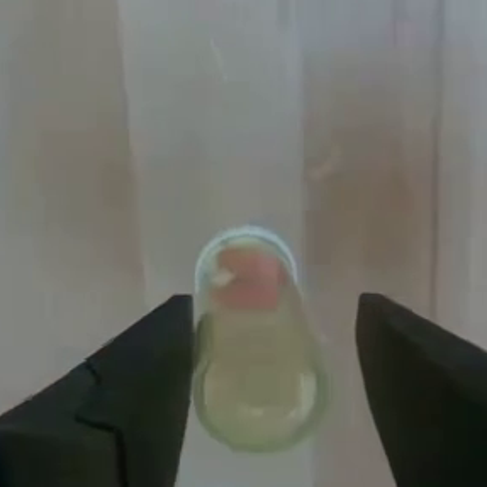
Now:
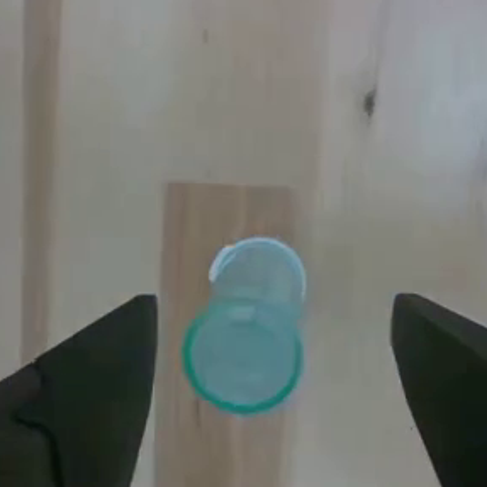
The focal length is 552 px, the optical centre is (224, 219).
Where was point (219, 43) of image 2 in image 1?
out of view
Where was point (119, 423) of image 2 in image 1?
on the gripper
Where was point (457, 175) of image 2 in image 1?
out of view
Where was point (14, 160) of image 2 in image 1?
out of view
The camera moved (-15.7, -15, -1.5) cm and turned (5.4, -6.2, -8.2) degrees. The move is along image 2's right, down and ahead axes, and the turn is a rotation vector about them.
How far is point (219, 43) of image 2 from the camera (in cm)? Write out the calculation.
Match in image 1: out of view, so can't triangulate
Estimated depth: about 15.8 cm
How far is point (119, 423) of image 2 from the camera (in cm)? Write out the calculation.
Match in image 1: it moves with the camera, so can't triangulate
Estimated depth: about 8.1 cm
